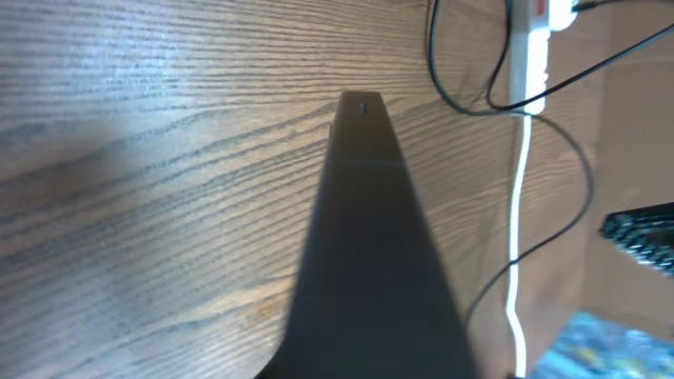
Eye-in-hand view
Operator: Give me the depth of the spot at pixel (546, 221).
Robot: about 61.9 centimetres
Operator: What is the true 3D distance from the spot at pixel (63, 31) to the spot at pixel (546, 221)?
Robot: about 69.7 centimetres
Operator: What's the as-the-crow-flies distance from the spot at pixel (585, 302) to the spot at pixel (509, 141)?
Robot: about 67.1 centimetres
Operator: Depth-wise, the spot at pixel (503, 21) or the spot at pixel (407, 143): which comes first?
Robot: the spot at pixel (407, 143)
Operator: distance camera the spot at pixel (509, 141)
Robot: about 47.6 centimetres
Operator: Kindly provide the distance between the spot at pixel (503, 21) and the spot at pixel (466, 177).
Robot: about 20.5 centimetres
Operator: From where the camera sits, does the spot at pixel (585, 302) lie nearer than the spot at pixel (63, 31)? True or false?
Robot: false
